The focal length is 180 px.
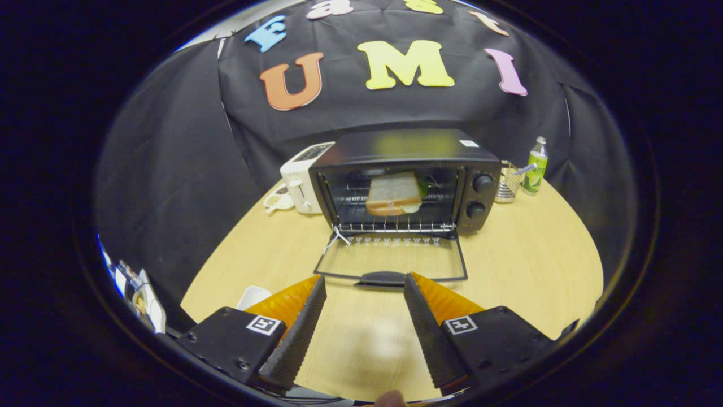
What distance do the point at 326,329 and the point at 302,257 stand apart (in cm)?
18.8

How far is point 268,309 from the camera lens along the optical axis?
0.080 m

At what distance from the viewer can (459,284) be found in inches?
10.27

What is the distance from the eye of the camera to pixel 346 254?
1.145 ft

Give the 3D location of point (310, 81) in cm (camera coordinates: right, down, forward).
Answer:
(-22.5, -57.1, 52.8)

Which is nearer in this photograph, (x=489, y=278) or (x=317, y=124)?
(x=489, y=278)

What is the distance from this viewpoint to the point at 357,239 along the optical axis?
379mm

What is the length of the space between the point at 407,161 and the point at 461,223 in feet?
0.577

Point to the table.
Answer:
(525, 265)

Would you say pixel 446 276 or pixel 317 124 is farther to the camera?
pixel 317 124

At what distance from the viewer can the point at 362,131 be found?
636 mm

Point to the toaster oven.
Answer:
(404, 178)

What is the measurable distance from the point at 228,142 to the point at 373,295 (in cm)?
93.0

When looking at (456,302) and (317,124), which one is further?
(317,124)

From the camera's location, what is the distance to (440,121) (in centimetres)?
57.2

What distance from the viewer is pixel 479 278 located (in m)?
0.258

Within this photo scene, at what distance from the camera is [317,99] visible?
57.5 centimetres

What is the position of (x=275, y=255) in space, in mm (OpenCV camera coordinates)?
(-205, 126, 360)
